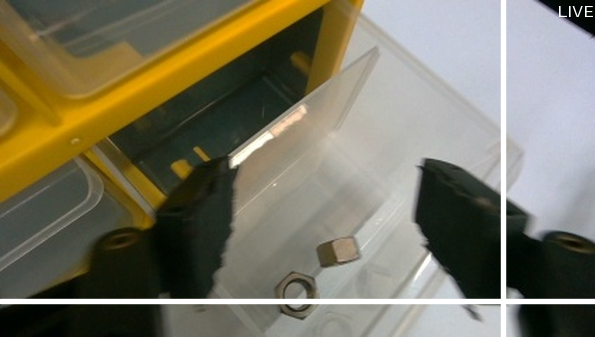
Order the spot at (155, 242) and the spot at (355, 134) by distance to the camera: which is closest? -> The spot at (155, 242).
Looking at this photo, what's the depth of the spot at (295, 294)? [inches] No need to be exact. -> 7 inches.
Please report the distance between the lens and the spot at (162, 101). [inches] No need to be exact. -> 4 inches.
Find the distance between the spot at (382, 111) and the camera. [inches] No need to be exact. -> 6 inches.
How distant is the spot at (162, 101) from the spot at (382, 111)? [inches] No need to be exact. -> 4 inches.
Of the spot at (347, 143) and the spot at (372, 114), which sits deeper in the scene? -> The spot at (347, 143).
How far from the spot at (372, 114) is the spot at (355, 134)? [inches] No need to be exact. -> 1 inch.
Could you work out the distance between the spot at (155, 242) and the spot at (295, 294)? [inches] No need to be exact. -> 5 inches.
